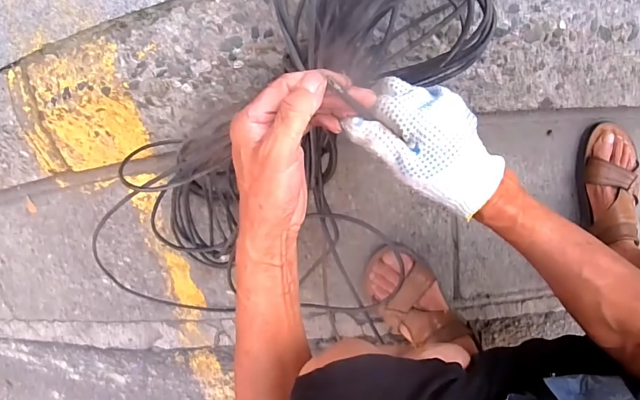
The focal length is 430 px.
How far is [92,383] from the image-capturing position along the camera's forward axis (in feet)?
2.796

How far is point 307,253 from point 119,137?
0.343m

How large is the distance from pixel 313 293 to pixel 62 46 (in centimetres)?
54.9

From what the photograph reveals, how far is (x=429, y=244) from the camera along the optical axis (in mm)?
641

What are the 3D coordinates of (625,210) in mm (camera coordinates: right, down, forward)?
(440, 12, 507)

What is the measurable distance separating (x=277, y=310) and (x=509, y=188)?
9.30 inches

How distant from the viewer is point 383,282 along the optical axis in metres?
0.626

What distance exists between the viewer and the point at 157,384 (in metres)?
0.813

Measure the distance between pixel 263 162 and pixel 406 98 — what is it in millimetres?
135

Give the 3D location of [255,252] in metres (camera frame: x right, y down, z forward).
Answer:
(-0.052, 0.042, 0.344)

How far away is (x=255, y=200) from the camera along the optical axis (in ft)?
1.076

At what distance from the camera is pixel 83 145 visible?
1.993 ft

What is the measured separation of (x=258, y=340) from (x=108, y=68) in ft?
1.356

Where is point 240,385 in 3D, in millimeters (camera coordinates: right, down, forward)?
(-79, 174, 374)

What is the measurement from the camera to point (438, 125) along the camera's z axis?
0.354 metres

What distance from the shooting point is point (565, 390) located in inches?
11.58

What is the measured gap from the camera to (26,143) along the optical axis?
0.601 m

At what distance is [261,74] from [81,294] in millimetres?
589
